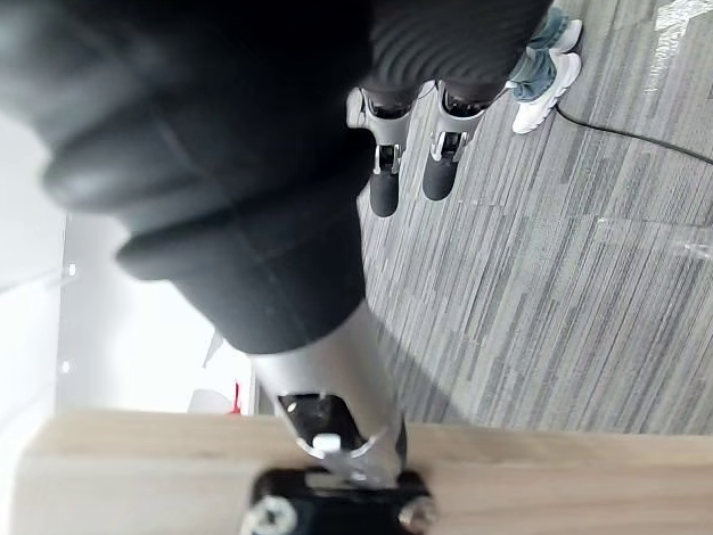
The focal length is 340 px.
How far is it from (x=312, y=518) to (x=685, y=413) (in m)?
0.84

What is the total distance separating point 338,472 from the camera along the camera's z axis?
3.10 inches

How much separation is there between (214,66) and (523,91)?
126.5cm

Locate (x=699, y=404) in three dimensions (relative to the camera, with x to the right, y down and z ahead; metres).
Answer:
(0.604, 0.242, 0.605)

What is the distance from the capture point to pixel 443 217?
151.9cm

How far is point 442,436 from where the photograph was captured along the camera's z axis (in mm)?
106

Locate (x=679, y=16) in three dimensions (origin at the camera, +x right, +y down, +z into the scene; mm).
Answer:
(693, -539, 753)

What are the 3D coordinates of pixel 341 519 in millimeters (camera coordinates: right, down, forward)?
(-4, 58, 78)

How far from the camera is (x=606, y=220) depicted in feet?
2.74

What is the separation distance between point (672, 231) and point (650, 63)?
1.322 feet

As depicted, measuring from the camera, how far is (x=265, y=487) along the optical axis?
8.1 centimetres

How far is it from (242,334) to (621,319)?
92.5 centimetres

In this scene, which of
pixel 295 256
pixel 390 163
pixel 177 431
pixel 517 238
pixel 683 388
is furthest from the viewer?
pixel 517 238

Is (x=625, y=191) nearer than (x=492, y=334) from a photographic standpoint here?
Yes

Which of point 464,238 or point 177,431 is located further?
point 464,238

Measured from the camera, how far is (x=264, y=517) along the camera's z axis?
0.252ft

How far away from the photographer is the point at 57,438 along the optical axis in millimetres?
84

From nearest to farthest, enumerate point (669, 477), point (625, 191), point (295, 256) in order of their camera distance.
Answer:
point (295, 256), point (669, 477), point (625, 191)

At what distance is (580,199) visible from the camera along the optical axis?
91.0cm

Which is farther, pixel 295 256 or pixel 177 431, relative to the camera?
pixel 177 431

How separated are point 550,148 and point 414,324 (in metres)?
0.87

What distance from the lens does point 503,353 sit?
1051 mm

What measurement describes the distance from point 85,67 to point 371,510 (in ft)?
0.32
